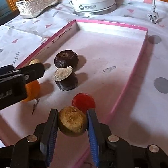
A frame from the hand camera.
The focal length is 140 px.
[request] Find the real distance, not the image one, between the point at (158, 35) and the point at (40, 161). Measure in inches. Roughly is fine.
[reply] 12 in.
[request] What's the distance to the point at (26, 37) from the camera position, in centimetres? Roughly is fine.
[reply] 39 cm.
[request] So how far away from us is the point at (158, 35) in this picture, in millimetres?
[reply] 254 mm.
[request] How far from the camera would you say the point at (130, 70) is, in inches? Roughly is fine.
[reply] 8 in.
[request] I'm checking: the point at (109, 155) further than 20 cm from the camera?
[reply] No.
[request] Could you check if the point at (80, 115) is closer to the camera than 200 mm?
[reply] Yes.
